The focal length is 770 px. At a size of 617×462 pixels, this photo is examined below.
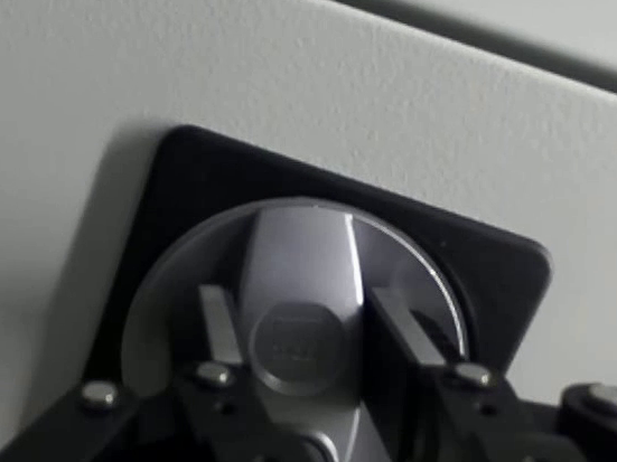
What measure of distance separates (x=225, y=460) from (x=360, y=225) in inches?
3.43

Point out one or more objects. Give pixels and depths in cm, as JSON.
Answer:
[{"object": "round silver handle", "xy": [300, 250], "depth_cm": 16.9}, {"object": "black backing plate", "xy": [213, 166], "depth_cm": 17.5}]

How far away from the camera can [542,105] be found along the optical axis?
187 millimetres

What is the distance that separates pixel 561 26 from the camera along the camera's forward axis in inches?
7.27

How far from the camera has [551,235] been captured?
7.49 inches

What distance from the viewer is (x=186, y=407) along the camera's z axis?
0.376 ft

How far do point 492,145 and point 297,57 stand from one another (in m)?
0.048

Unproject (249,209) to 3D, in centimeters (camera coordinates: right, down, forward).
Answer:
(-1.4, -0.5, 17.4)

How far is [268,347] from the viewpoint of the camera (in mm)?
164

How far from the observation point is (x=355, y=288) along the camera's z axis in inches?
6.63

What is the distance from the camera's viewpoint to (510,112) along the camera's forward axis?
0.186 metres

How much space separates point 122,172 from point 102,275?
0.083 feet

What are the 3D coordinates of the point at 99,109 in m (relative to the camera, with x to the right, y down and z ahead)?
(-0.049, -0.029, 0.174)

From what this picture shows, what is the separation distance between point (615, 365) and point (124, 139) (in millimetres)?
124

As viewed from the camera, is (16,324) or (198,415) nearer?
(198,415)

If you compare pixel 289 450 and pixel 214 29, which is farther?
pixel 214 29

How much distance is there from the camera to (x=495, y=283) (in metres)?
0.185
